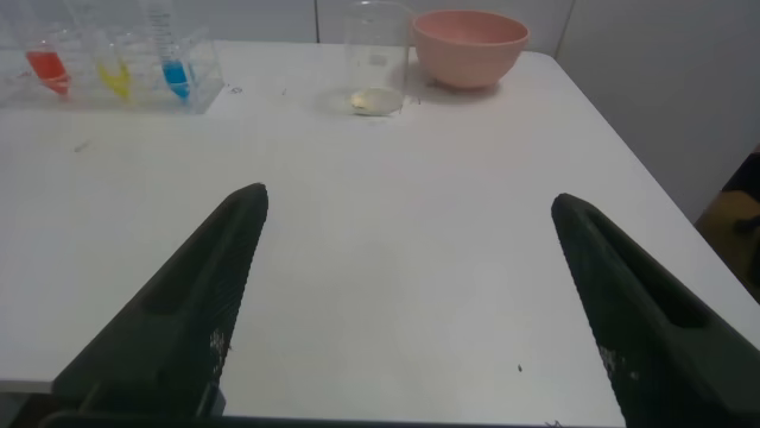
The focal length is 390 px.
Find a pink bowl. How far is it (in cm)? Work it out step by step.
Position in the image: (483, 52)
Edge pixels: (417, 49), (521, 49)
Span in pixels = 521 − 417 = 104 px
True span ≈ 12.5 cm
Distance from the camera = focal length × true span / span in pixels = 390 × 12.5 / 104 = 46.9 cm
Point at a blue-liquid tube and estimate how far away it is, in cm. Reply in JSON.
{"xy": [168, 41], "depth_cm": 40.9}
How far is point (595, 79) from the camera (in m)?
0.662
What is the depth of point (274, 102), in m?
0.477
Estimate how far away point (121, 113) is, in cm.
45.0
